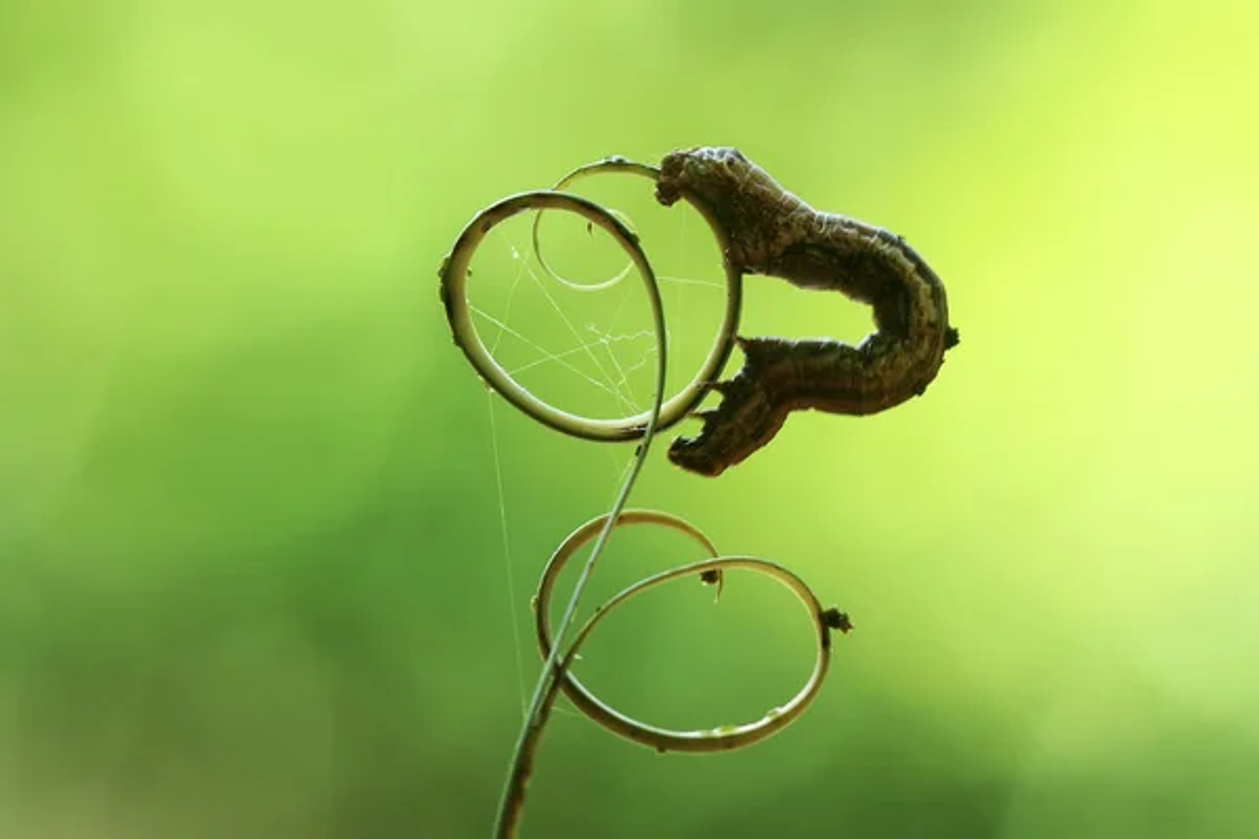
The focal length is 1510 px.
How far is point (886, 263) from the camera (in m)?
0.082
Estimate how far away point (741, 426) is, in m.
0.082
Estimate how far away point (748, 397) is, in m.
0.081
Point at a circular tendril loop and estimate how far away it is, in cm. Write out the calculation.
Position in the image: (657, 579)
Edges: (540, 586), (817, 695)
Size in the image = sqrt((817 - 540)**2 + (695 - 586)**2) = 298 px
True size ~ 1.5 cm
Distance = focal length * true size / size in the image = 1510 * 1.5 / 298 = 7.6 cm
